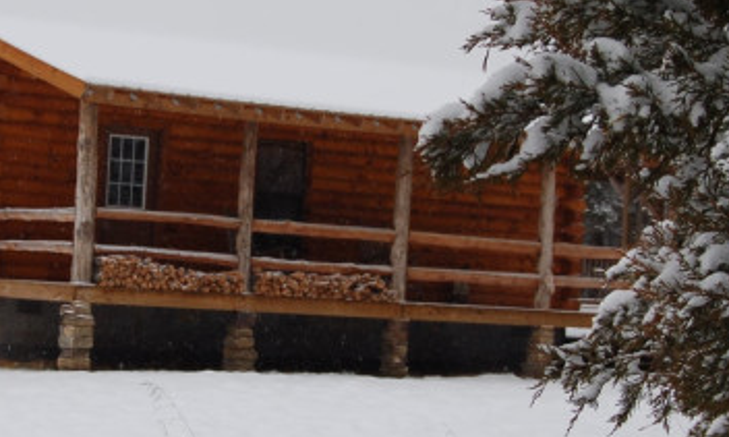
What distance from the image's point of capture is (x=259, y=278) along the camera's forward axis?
1863 centimetres

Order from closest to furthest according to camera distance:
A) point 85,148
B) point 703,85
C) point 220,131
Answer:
point 703,85 < point 85,148 < point 220,131

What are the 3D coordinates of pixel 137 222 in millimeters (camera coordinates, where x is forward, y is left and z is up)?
(19838, 2780, -53)

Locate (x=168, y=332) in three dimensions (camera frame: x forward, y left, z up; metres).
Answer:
(19.37, 2.34, -1.37)

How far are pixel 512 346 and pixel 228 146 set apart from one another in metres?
4.86

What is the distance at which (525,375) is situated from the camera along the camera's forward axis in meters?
21.2

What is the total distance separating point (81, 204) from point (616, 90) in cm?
1307

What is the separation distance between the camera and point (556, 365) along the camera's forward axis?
647 cm

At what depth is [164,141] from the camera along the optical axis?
20.0 metres

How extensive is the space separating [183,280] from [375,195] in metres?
4.46

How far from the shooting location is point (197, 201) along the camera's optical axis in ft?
66.4

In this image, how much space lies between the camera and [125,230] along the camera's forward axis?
19.8m

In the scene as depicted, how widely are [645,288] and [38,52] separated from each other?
40.6ft

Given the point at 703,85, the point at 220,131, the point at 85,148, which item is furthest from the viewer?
the point at 220,131

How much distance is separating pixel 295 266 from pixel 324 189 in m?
2.62

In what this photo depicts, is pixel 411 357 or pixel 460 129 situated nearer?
pixel 460 129

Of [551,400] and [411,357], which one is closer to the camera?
[551,400]

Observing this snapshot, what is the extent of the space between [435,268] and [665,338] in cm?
1559

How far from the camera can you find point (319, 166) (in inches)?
840

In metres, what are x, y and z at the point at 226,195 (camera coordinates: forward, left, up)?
(20.54, 1.74, 0.29)

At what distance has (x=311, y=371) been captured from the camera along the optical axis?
20244 mm

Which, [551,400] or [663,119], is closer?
[663,119]

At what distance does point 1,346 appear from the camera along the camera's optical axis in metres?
18.4
